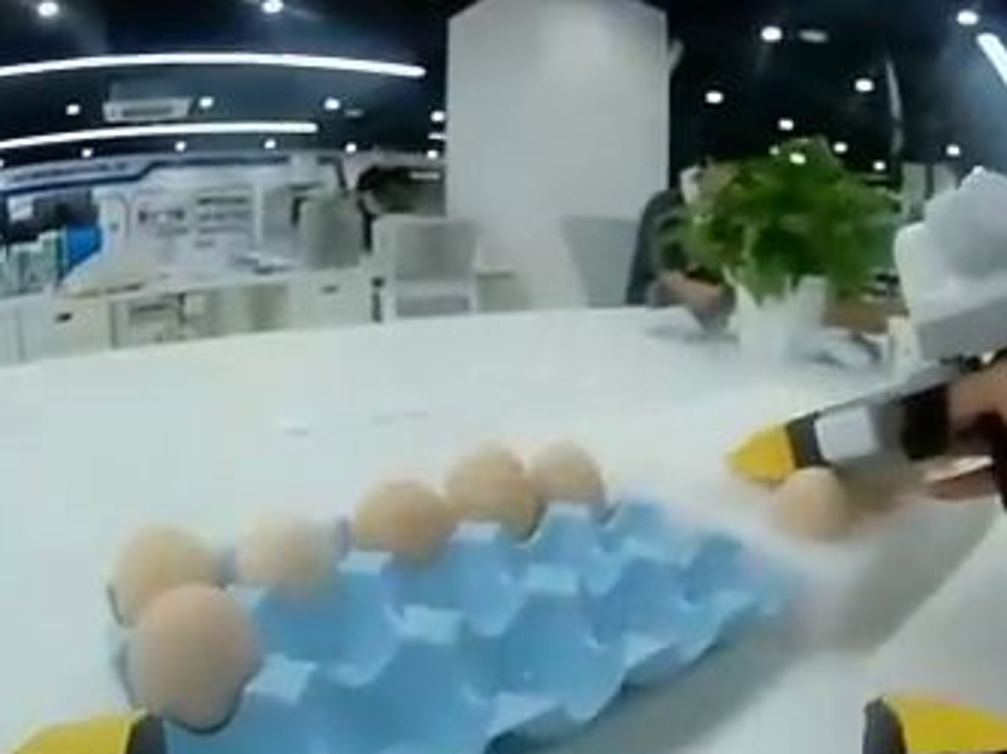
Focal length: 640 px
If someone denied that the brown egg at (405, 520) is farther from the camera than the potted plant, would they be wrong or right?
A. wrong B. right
B
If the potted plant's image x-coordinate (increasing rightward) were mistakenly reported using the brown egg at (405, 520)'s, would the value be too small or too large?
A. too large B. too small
B
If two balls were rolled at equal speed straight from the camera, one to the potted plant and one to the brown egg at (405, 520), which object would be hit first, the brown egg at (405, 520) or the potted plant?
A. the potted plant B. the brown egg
B
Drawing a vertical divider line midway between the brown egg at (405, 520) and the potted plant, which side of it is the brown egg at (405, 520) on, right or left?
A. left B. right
A
